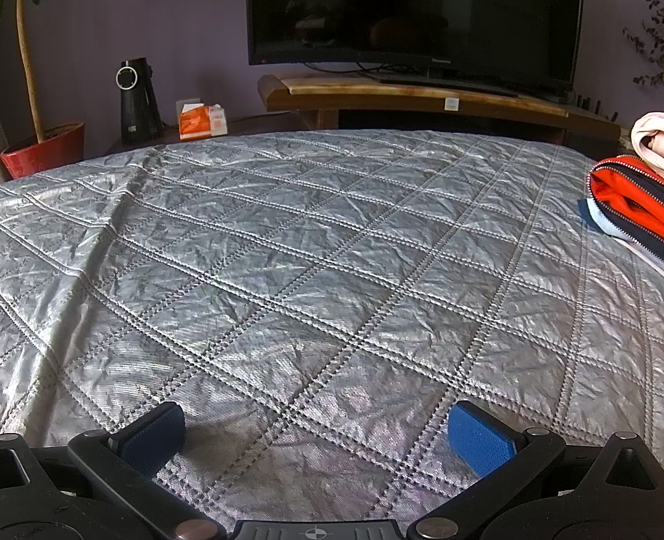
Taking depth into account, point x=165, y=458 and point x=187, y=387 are 0.05 m apart.
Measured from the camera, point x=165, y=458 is 0.12 m away.
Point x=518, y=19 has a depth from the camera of 1.00 m.
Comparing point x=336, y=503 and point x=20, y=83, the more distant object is point x=20, y=83.
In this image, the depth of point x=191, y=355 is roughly 0.18 m.
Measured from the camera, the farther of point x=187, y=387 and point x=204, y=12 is point x=204, y=12.
